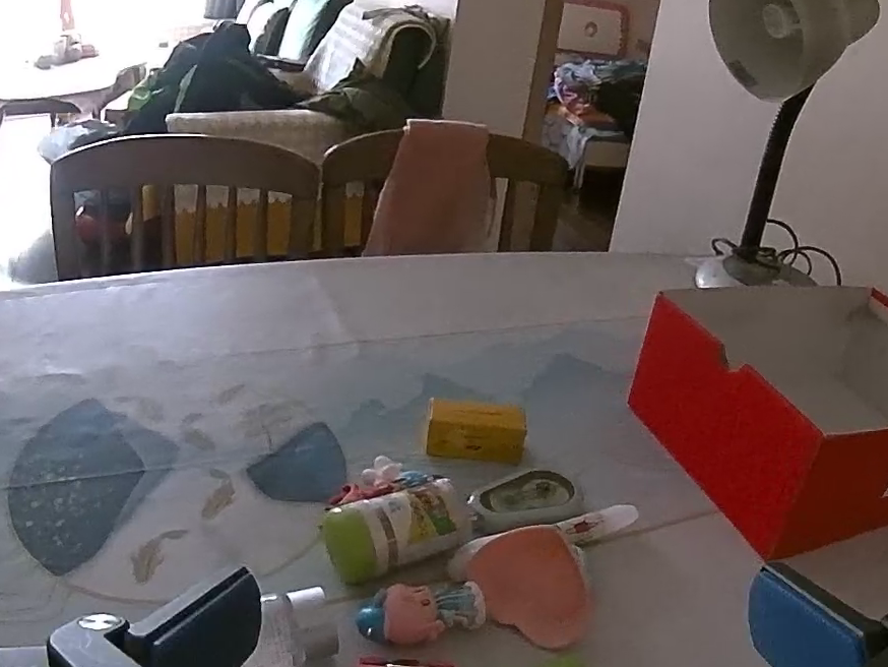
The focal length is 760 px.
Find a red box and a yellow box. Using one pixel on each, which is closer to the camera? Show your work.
Red box: pixel (867, 408), depth ~ 68.0 cm
Yellow box: pixel (477, 431), depth ~ 53.3 cm
Depths: 53.3 < 68.0
Answer: yellow box
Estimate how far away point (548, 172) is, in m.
1.275
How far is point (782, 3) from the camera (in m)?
0.591
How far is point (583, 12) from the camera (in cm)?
414.6
